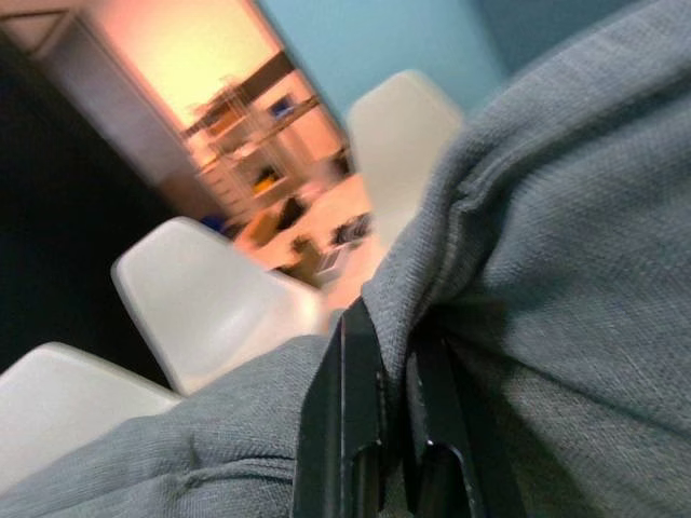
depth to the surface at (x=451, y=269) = 3.2 inches
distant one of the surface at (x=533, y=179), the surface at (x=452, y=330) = the surface at (x=452, y=330)
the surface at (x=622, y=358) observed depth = 2.8 inches
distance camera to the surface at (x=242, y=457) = 3.8 inches
